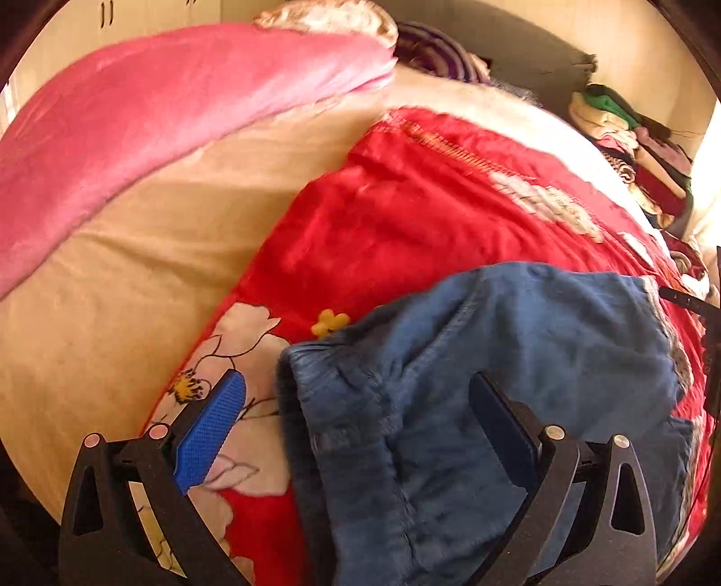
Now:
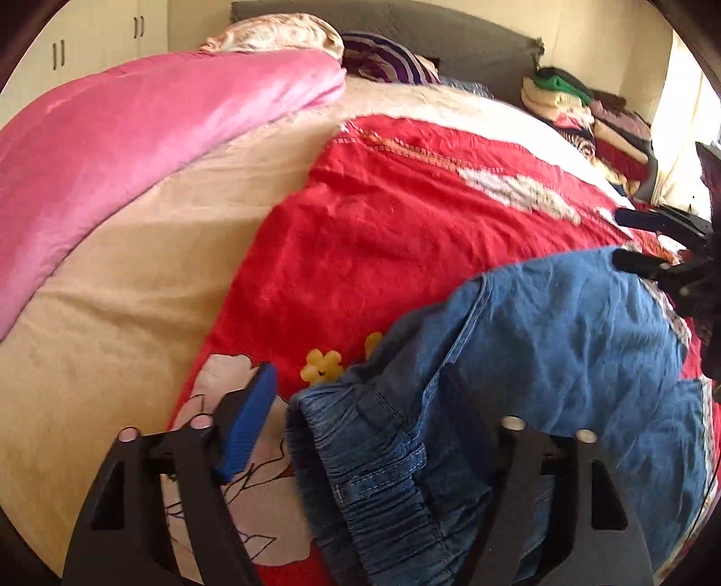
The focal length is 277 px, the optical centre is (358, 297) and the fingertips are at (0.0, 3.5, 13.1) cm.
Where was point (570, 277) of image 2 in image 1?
[575, 288]
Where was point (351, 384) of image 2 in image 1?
[339, 345]
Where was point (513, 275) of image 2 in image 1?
[516, 275]
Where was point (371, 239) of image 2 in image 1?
[394, 222]
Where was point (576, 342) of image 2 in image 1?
[571, 349]
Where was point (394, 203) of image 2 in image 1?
[421, 194]
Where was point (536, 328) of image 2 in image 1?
[531, 328]
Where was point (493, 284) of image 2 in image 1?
[493, 278]
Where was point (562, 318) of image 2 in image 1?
[561, 323]
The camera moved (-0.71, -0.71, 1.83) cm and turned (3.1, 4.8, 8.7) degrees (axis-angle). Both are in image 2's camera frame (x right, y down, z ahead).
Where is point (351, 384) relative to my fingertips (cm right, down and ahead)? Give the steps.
In image 1: (339, 345)
Lens distortion: too large to triangulate
Depth ≈ 11.4 cm
Right of the camera = (x - centre x) · depth / focal length = (351 - 358) · 11.4 / 277 = -0.3 cm
Down from the camera = (y - centre y) · depth / focal length = (384 - 297) · 11.4 / 277 = 3.6 cm
Offset = (right, down, depth) - fingertips = (-0.3, 3.6, 11.4) - (0.0, 3.5, 13.1) = (-0.3, 0.1, -1.7) cm
Between the fingers? yes
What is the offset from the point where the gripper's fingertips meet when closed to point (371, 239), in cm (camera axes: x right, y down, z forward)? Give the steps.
In image 1: (394, 222)
Lens distortion: small
Corrected for the turn = (394, 222) rotated by (-3.1, -4.8, -8.7) degrees = (360, 235)
Parallax in x = 360 - 371 = -11 px
Pixels from centre = 360 - 358 = 2 px
Depth = (focal length · move right - pixels from centre · move ahead) / parallax = (277 · (-0.71) - 2 · 1.83) / (-11) = (-196.67 - 3.66) / (-11) = -200.33 / (-11) = 18.2 cm
Right of the camera = (x - centre x) · depth / focal length = (371 - 358) · 18.2 / 277 = 0.9 cm
Down from the camera = (y - centre y) · depth / focal length = (239 - 297) · 18.2 / 277 = -3.8 cm
Offset = (right, down, depth) - fingertips = (0.9, -3.8, 18.2) - (0.0, 3.5, 13.1) = (0.9, -7.3, 5.1) cm
Between the fingers? no
